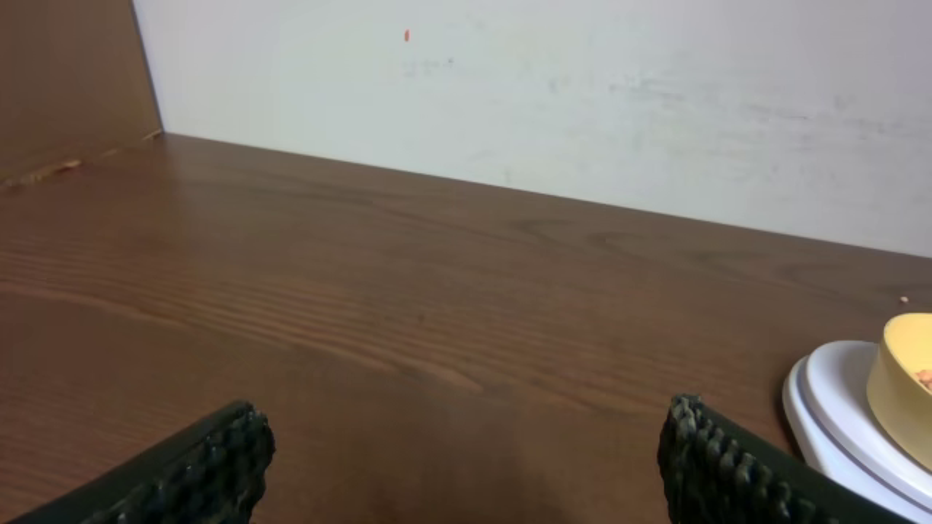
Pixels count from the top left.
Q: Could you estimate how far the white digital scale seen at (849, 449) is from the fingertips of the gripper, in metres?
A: 0.291 m
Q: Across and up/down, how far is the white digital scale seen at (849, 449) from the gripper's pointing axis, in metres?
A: right by 0.220 m, down by 0.143 m
